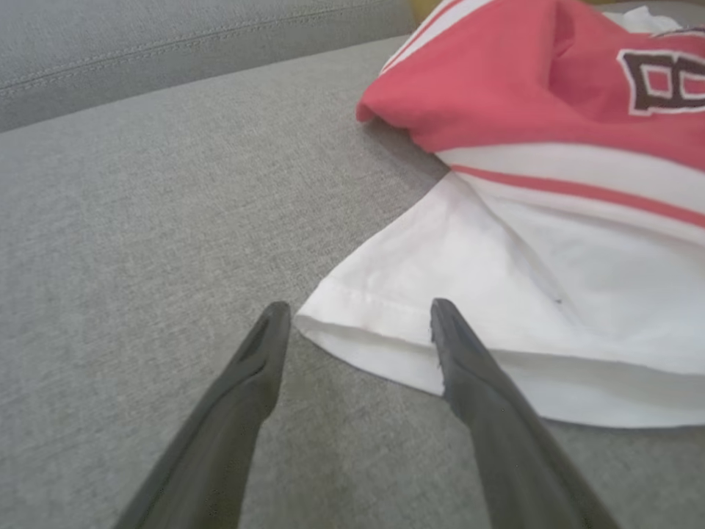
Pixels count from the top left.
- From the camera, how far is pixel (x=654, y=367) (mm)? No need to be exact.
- 88 mm.
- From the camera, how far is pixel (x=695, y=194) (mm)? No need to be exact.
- 93 mm.
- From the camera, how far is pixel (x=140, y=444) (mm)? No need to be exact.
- 92 mm.
